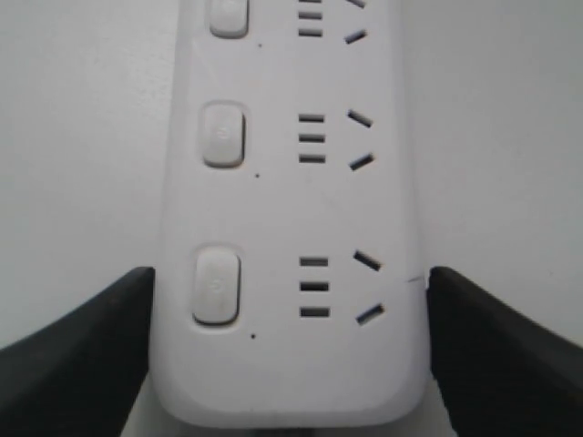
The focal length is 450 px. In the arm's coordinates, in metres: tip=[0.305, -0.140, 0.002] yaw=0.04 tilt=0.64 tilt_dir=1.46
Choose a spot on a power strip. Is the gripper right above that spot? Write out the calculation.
Power strip: at (291, 228)
Spot straight below the gripper: (296, 317)
Gap right in the picture ≈ -0.002 m
Gap up in the picture ≈ 0.022 m
Picture right, in the arm's axes = (cos(yaw), sin(yaw)) = (cos(0.04), sin(0.04)) = (0.999, 0.040)
Picture up, in the arm's axes = (-sin(yaw), cos(yaw)) = (-0.040, 0.999)
Move = gap right × picture right + gap up × picture up = -0.002 × (0.999, 0.040) + 0.022 × (-0.040, 0.999) = (-0.003, 0.022) m
Goal = tip + move = (0.305, -0.140) + (-0.003, 0.022) = (0.302, -0.118) m
Distance to move = √((-0.003)² + 0.022²) = 0.022 m
Lined up (within 0.02 m)? 0.022 ≥ 0.02, so no
